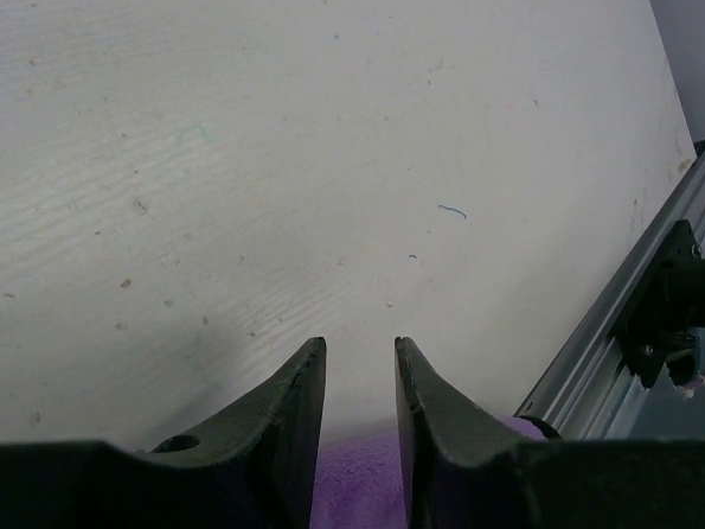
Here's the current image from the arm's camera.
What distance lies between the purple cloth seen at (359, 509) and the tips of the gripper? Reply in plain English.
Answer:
Something like 8.8 centimeters.
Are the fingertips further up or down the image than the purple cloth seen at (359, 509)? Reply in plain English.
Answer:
The fingertips are further up in the image.
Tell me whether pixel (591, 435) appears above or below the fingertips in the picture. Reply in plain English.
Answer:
Pixel (591, 435) appears below the fingertips in the picture.
